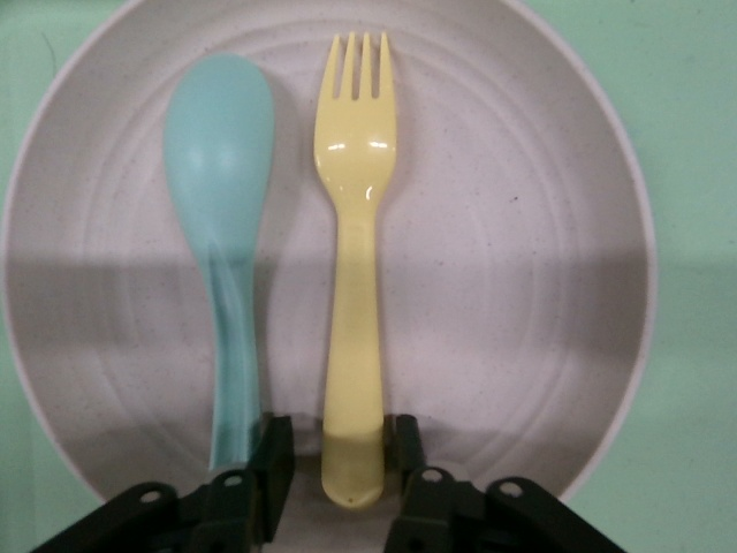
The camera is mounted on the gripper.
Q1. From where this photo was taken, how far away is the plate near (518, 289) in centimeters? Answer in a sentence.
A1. Judging by eye, the plate near (518, 289) is 15.1 centimetres from the camera.

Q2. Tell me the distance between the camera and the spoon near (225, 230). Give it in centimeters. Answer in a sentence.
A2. The distance between the camera and the spoon near (225, 230) comes out to 13.5 centimetres.

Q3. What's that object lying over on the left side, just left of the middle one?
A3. It's a blue-green spoon.

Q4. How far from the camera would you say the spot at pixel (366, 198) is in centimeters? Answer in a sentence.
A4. The spot at pixel (366, 198) sits 14.4 centimetres from the camera.

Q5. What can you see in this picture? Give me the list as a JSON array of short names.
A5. ["blue-green spoon", "yellow fork", "pale pinkish-grey plate", "black gripper fingers", "light green surface"]

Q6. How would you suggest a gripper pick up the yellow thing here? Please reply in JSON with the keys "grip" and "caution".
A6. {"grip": "Close the jaws on either side of the handle and lift gently", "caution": "Avoid squeezing the thin tines and don't knock the spoon beside it"}

